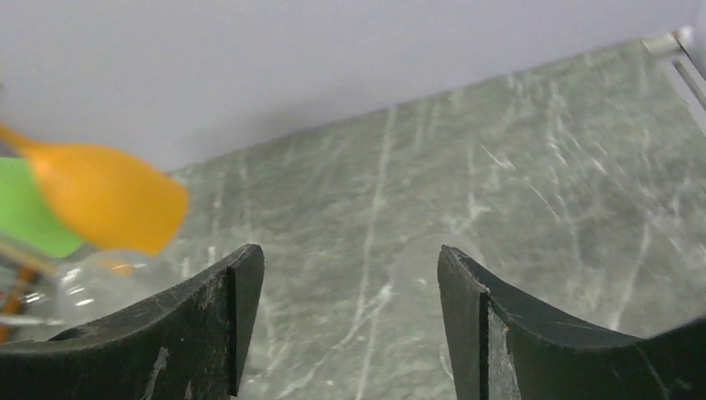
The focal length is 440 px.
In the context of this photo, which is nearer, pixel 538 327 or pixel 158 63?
pixel 538 327

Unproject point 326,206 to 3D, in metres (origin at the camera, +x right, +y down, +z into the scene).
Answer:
(-0.033, 0.008, 0.562)

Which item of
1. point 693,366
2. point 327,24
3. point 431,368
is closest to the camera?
point 693,366

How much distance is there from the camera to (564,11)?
502 mm

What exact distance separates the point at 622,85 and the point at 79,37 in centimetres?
64.0

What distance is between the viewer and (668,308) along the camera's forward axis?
0.38 meters

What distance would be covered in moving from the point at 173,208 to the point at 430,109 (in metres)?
0.35

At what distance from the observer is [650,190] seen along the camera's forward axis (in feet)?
1.42

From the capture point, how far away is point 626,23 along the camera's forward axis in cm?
51.9

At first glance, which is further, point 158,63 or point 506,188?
point 158,63

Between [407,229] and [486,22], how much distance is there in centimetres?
26.3

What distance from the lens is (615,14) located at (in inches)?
19.99

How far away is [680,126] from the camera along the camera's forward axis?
1.505 feet

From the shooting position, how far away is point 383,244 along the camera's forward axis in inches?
19.95

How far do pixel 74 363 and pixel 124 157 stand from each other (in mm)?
344

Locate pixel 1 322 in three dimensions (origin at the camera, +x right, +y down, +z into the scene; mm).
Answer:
(-491, 171, 617)

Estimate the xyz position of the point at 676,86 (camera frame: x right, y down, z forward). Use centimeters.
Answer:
(37.3, -13.0, 48.4)

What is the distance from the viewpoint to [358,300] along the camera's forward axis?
18.97 inches

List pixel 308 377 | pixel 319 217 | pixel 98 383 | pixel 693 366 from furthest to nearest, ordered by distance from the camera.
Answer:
pixel 319 217 > pixel 308 377 > pixel 98 383 > pixel 693 366

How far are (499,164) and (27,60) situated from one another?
1.897 ft

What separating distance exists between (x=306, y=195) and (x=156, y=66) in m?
0.25

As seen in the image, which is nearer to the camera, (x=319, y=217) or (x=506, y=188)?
(x=506, y=188)

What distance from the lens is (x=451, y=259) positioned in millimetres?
129
